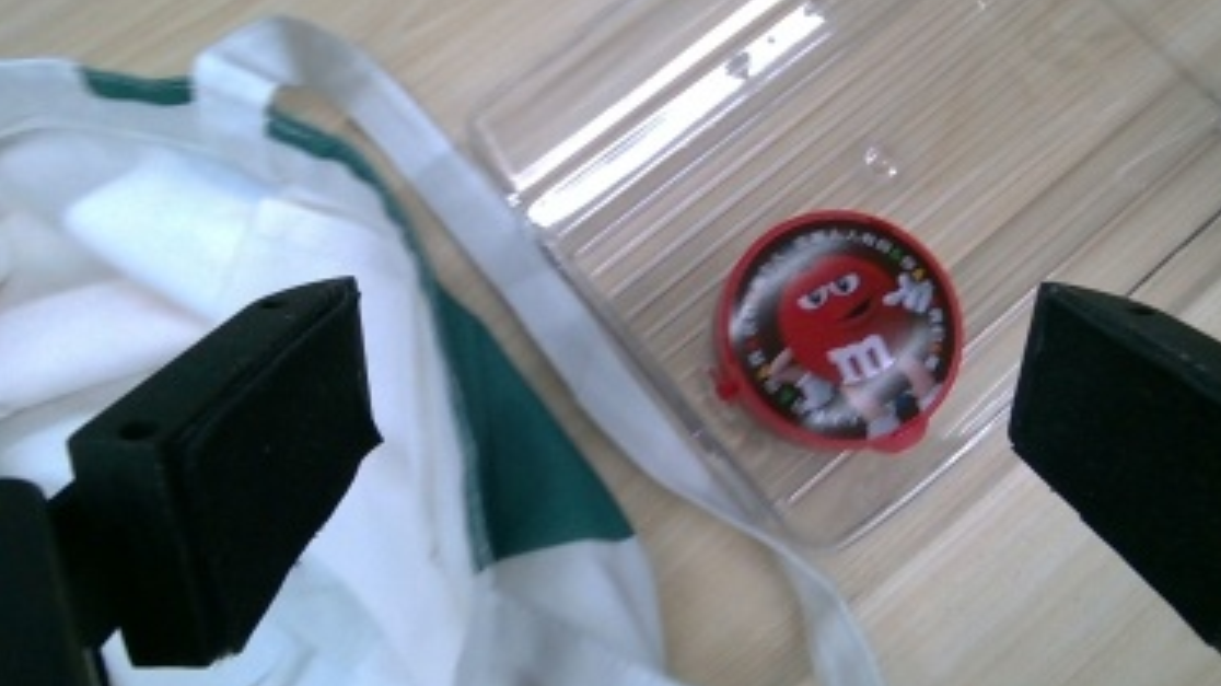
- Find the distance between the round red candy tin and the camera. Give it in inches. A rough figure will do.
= 7
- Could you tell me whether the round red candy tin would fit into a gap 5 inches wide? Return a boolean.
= True
